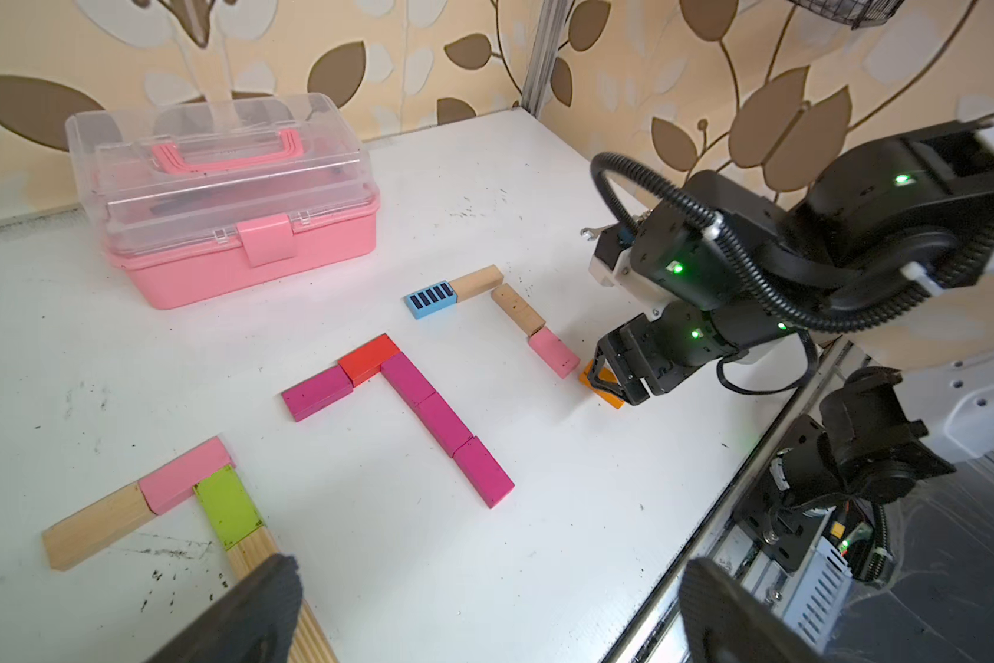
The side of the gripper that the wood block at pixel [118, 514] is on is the left.
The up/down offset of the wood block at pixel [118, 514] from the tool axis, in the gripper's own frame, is 15.0 cm down.
